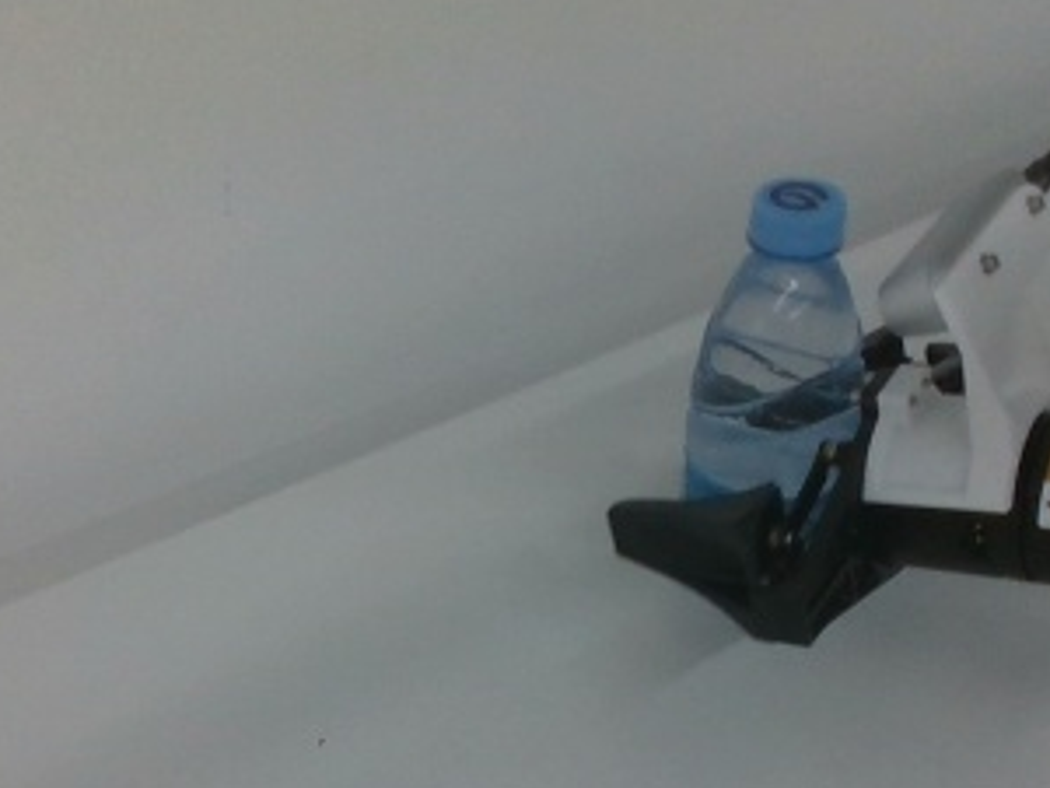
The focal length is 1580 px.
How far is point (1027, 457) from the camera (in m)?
0.514
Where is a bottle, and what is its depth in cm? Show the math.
Pixel: (782, 341)
Edge pixels: (768, 480), (792, 180)
Size in pixels = sqrt((792 - 768)^2 + (480 - 180)^2) = 301 px
Real size ≈ 10.6 cm
Depth = focal length * real size / size in pixels = 1580 * 10.6 / 301 = 55.6 cm
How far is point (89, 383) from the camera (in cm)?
65.9
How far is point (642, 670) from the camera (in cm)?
59.9
